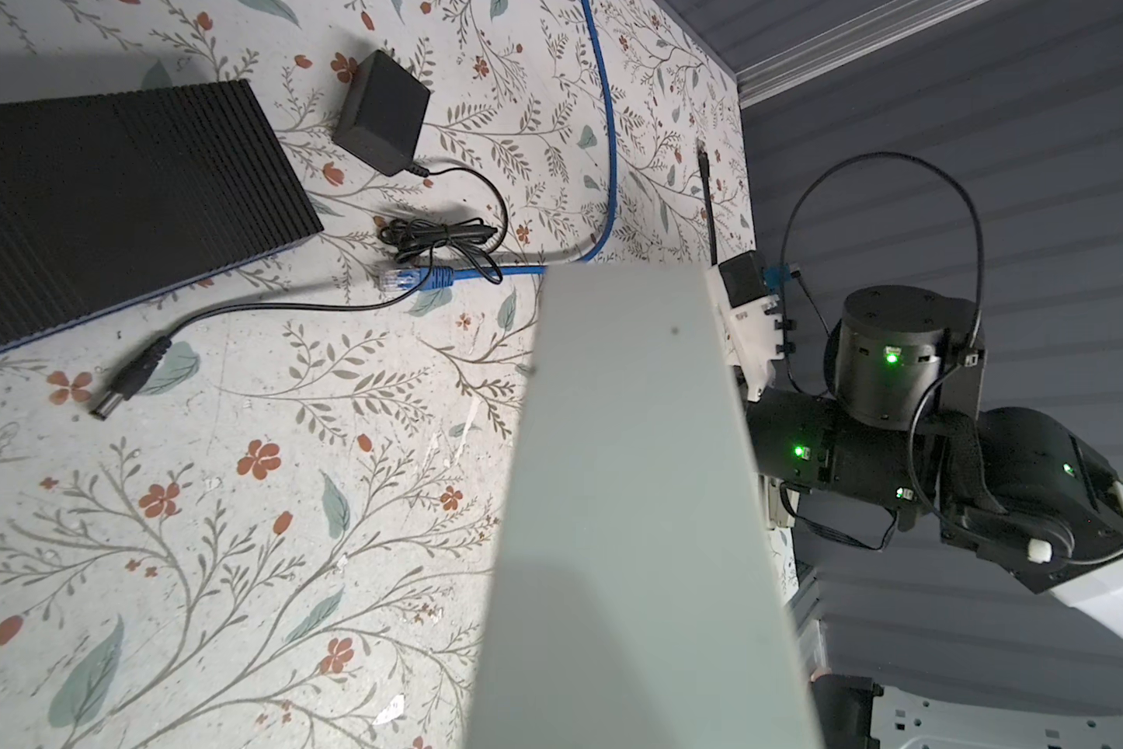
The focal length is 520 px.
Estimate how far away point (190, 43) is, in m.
0.235
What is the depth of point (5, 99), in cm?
18.7
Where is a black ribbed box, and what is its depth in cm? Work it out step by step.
Position in the image: (60, 198)
Opposite edges: (79, 97), (100, 315)
Span in pixels = √((100 - 79)² + (315 - 97)²) = 219 px
True span ≈ 7.2 cm
Distance = focal length × true span / span in pixels = 520 × 7.2 / 219 = 17.1 cm
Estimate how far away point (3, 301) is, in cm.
16.3
